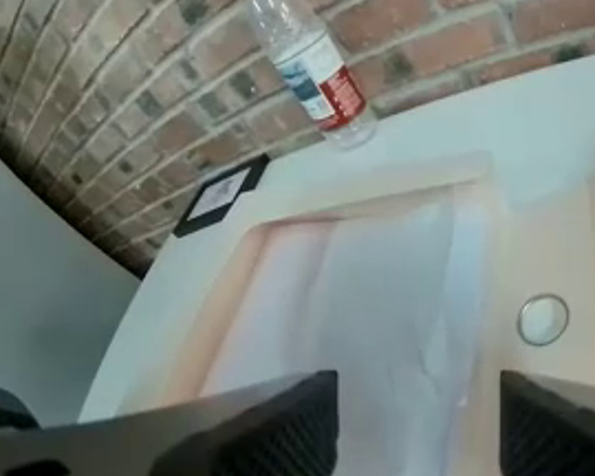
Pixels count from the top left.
The photo places the round snap at [543, 316] at a depth of 0.136 metres.
The real-world distance between the round snap at [543, 316] and the spot at pixel [494, 325] is approximately 0.028 metres.
From the viewpoint of this photo, the spot at pixel [135, 1] is 0.378 metres away.
Measured from the camera, the spot at pixel [192, 157] is 0.571 metres away.
The camera depth at the spot at pixel [419, 287] is 0.195 metres.
Measured from the camera, the spot at pixel [210, 369] is 0.256 metres away.
